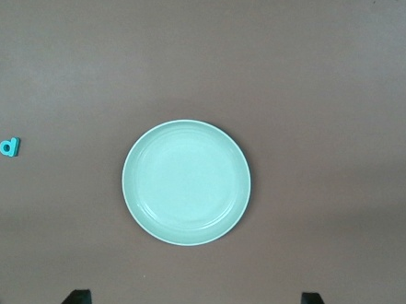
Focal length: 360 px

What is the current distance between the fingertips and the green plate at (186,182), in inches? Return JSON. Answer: {"result_in": 16.2}
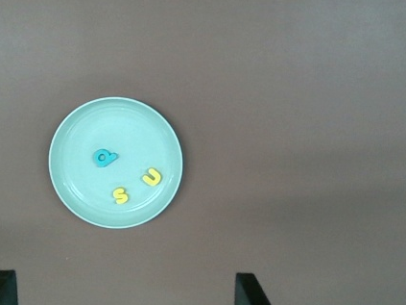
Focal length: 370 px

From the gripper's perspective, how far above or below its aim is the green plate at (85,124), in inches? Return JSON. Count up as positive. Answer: {"up_in": 1.8}
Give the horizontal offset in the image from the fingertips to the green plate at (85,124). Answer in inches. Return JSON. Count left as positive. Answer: {"left_in": 3.5}
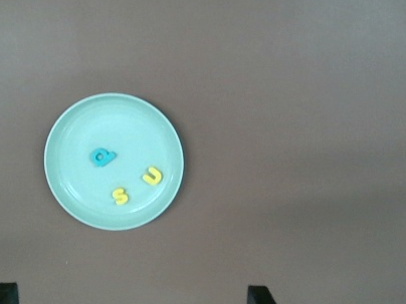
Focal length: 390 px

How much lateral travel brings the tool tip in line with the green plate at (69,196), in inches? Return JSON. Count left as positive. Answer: {"left_in": 4.8}
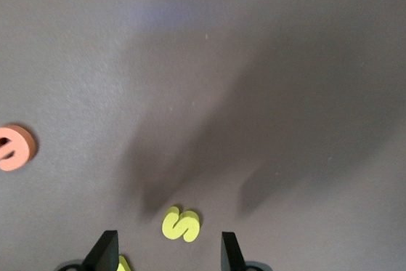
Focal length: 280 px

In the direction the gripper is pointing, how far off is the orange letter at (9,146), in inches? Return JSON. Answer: {"result_in": 0.3}
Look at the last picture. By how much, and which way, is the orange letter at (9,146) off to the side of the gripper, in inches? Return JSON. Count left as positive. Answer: {"left_in": 3.7}
